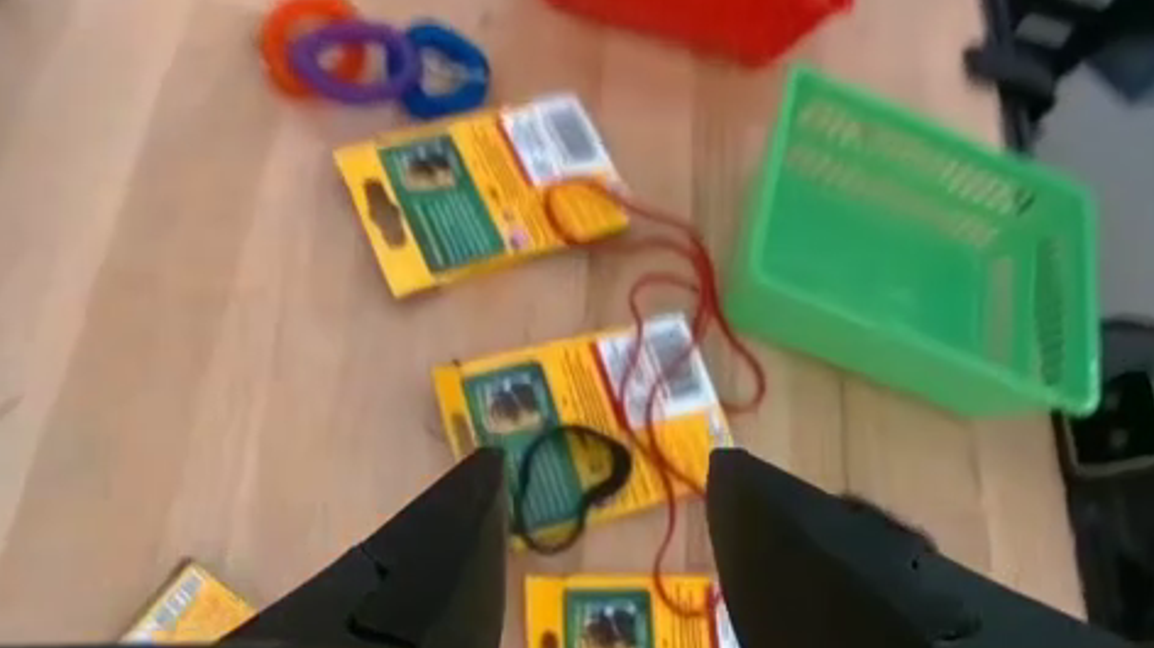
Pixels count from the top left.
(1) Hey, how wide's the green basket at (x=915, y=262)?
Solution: The real width of the green basket at (x=915, y=262) is roughly 15.1 cm.
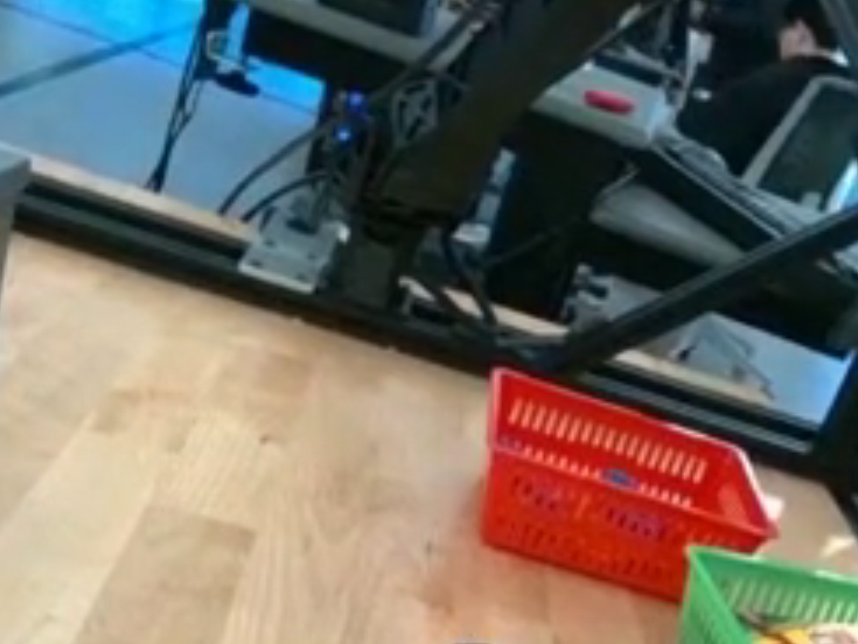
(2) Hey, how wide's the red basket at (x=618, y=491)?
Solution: The real width of the red basket at (x=618, y=491) is roughly 14.0 cm.
